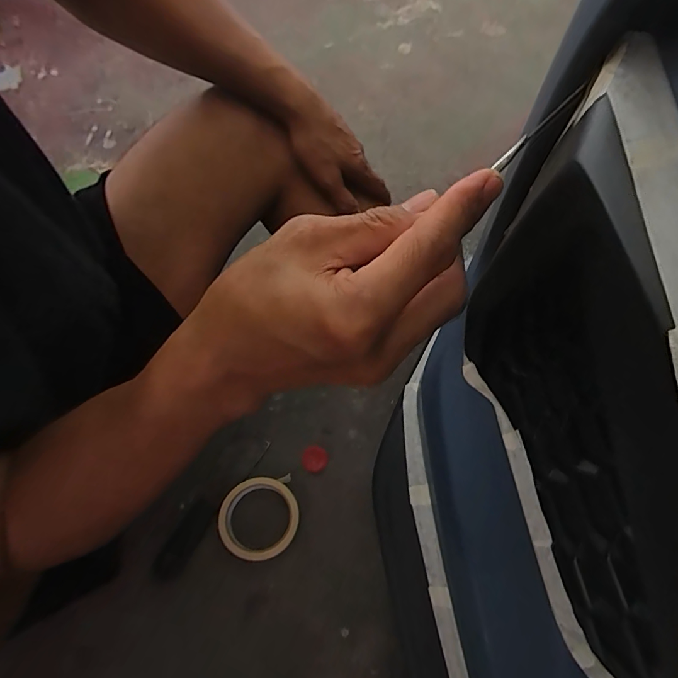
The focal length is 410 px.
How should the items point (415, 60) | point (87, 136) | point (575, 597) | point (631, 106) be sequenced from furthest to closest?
1. point (415, 60)
2. point (87, 136)
3. point (575, 597)
4. point (631, 106)

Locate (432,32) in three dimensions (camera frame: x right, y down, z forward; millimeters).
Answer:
(235, -746, 1076)

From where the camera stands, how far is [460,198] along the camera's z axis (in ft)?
0.544

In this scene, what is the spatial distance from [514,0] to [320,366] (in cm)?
140.8

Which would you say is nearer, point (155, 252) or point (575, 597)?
point (575, 597)

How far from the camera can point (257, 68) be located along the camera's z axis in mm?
414

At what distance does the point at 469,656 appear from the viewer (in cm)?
27.5

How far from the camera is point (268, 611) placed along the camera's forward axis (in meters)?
0.479

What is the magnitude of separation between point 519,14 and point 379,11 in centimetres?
36.5

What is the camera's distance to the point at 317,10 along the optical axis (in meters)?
1.134

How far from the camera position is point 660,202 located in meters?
0.122

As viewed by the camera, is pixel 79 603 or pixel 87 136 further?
pixel 87 136

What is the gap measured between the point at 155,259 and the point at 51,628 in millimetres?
455

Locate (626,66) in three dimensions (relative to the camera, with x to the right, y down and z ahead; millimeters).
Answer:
(100, -94, 146)

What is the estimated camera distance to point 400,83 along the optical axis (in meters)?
0.998

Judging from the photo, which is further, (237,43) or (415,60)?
(415,60)

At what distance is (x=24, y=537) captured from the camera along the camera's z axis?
244mm

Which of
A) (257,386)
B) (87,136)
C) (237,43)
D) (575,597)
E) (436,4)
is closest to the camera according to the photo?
(257,386)

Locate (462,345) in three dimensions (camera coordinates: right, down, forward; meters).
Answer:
(0.103, 0.007, 0.337)

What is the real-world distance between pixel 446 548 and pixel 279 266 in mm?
260

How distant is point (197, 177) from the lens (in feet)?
1.497

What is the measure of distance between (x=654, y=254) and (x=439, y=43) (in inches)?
46.63

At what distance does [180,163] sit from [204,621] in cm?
53.6
